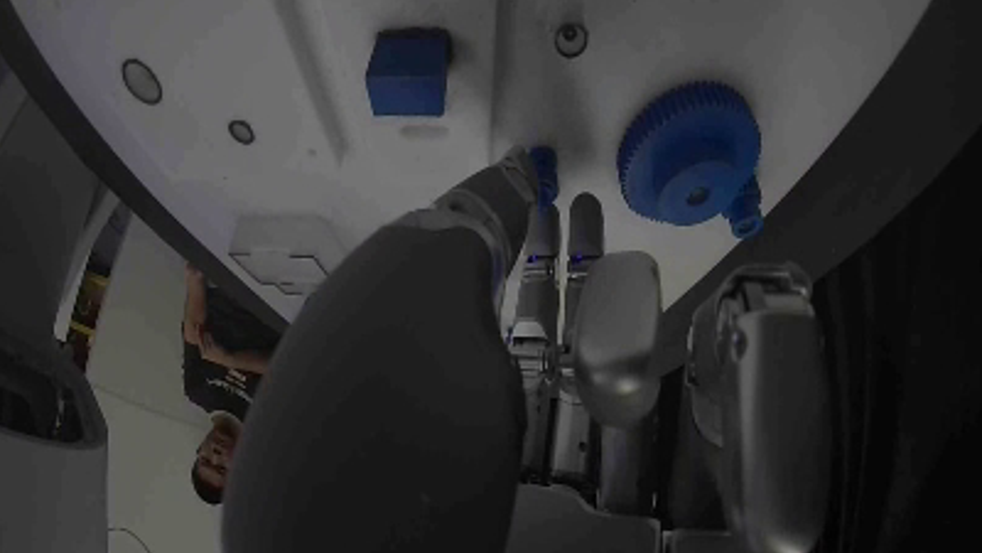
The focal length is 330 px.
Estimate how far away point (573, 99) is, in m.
0.108
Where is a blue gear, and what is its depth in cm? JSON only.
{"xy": [688, 153], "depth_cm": 9.8}
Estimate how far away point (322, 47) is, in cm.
9.6
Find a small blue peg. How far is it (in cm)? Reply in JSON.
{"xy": [538, 160], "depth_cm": 12.7}
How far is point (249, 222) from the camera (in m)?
0.179
